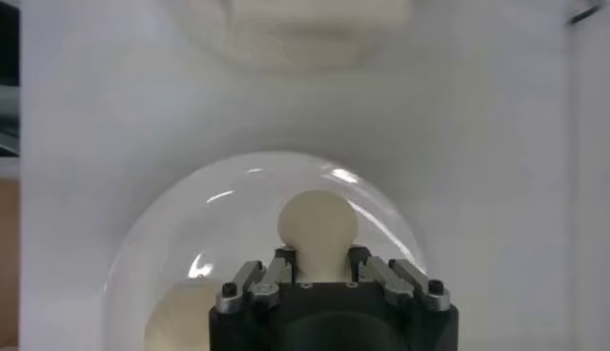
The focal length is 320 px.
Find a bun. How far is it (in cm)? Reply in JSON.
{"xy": [316, 226], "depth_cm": 22.4}
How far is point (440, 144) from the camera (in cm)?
34.2
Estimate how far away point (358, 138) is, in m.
0.330
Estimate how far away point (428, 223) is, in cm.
33.9
